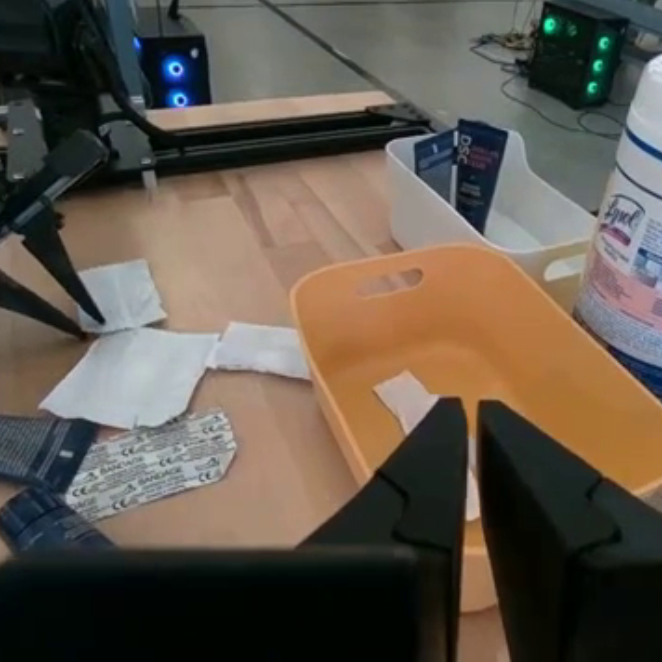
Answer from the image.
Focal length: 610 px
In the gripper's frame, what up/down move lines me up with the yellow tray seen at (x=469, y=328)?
3.7 in down.
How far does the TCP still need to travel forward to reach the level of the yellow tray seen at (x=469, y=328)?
Around 11.6 in.
